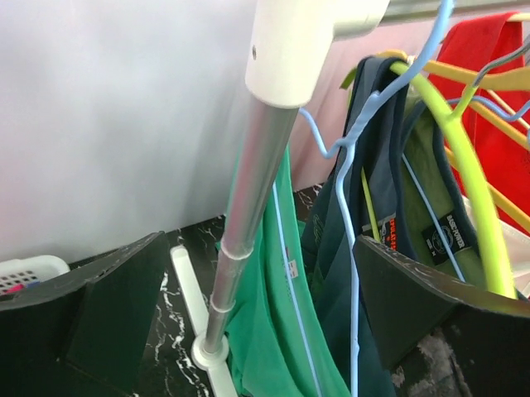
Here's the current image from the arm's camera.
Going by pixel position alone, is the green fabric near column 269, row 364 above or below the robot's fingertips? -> Below
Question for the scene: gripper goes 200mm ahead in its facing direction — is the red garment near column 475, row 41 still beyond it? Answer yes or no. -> Yes
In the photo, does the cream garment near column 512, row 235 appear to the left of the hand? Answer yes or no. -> No
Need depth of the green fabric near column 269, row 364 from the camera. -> 374mm
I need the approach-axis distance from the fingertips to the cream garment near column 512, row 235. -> 125mm
